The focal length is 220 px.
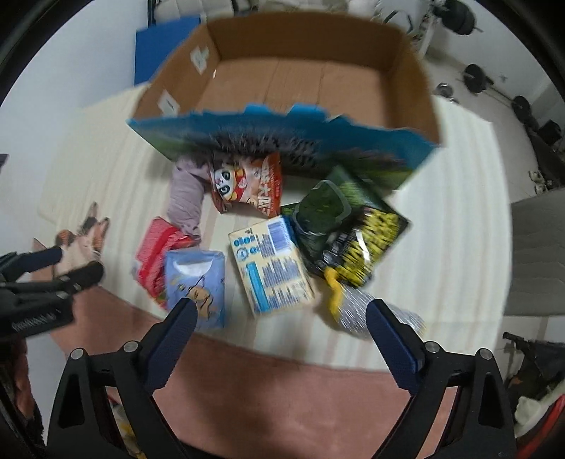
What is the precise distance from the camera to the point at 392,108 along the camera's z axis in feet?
0.944

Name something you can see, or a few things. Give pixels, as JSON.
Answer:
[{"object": "cardboard box", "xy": [406, 66]}]

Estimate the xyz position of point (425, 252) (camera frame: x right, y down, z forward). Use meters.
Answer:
(0.210, 0.020, 0.268)

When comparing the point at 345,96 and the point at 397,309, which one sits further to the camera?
the point at 345,96

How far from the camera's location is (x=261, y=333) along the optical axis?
0.276 meters

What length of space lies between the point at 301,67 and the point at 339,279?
0.372m

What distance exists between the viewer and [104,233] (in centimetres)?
32.1

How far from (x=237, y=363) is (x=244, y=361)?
0.012 meters

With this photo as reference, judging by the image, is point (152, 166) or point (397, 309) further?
point (152, 166)

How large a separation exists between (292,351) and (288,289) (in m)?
0.104

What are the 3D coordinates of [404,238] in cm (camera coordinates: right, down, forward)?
(17.3, -0.1, 27.3)

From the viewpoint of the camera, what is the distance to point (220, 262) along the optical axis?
261 mm

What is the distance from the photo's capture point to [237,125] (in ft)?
0.575

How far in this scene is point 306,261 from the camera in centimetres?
26.4

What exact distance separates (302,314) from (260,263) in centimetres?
9.5

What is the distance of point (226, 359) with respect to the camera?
0.906ft

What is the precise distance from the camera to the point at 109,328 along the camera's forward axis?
29.7 cm
